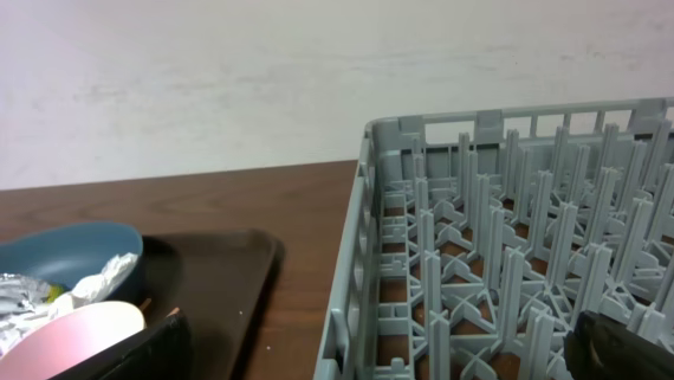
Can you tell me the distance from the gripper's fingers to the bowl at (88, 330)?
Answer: I'd put it at 23.5 cm.
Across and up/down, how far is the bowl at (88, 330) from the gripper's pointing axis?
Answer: Shift 18.1 cm left and 10.0 cm down.
